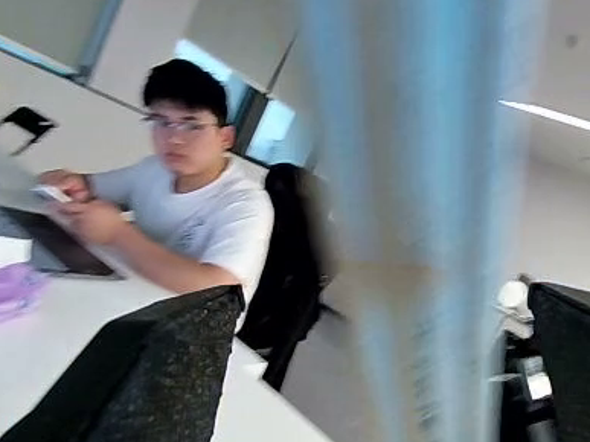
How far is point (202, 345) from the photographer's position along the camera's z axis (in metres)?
0.083

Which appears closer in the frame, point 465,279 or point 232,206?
point 465,279

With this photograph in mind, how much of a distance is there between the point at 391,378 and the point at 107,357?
2.57 inches

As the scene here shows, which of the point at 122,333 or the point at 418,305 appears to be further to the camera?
the point at 418,305

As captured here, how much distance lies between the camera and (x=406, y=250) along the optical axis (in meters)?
0.088

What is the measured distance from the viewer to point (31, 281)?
0.730 meters

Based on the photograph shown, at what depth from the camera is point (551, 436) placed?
14.2 cm

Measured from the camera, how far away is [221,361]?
3.60 inches

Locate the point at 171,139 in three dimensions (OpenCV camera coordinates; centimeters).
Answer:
(-27.1, -18.0, 113.1)

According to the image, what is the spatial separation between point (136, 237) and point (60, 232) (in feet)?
0.520

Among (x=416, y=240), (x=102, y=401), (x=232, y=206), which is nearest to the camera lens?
(x=102, y=401)

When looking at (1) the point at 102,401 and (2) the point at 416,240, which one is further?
(2) the point at 416,240

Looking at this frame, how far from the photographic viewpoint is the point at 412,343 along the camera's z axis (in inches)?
3.88

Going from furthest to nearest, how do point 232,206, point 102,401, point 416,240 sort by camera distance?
point 232,206, point 416,240, point 102,401

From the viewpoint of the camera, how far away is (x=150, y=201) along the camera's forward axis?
1.258 m

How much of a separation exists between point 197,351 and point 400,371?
0.048 meters

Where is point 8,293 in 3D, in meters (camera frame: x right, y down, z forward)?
(-0.380, 0.101, 0.694)

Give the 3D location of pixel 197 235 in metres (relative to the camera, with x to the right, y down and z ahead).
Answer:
(-0.233, 0.039, 1.190)

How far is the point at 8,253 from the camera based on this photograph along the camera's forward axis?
71.7 cm

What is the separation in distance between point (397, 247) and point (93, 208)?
1.081 m

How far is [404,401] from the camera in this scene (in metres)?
0.109

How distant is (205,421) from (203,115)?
43.26 inches
